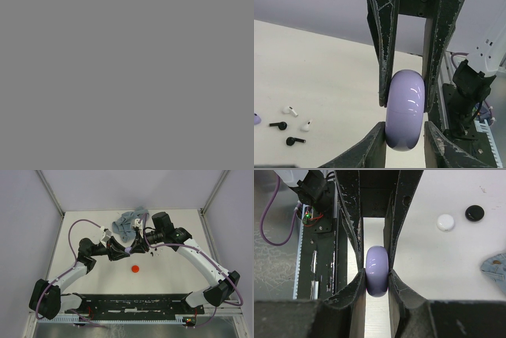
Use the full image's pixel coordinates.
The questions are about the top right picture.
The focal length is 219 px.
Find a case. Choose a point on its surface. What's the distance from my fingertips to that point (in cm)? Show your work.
Where the fingertips would meet: at (404, 125), depth ≈ 14.9 cm
Case: at (405, 109), depth ≈ 11.3 cm
Ahead = object depth - fingertip depth = 11.3 - 14.9 = -3.6 cm
Right of the fingertips ≈ 0.1 cm
Down from the fingertips ≈ -1.3 cm
Distance = √(ahead² + right² + down²) = √((-3.6)² + 0.1² + (-1.3)²) = 3.8 cm
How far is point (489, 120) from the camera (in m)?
0.599
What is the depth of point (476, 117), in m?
0.595
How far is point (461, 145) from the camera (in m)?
0.508
